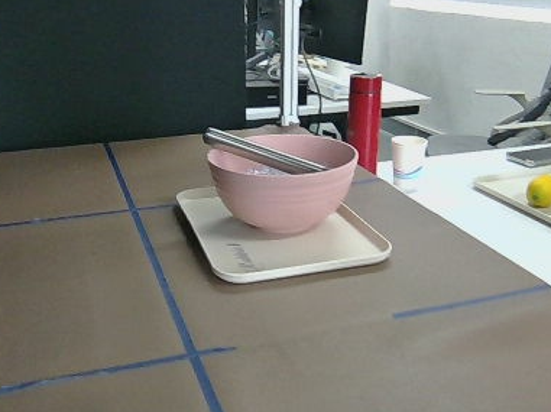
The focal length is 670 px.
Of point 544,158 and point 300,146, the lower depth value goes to point 300,146.
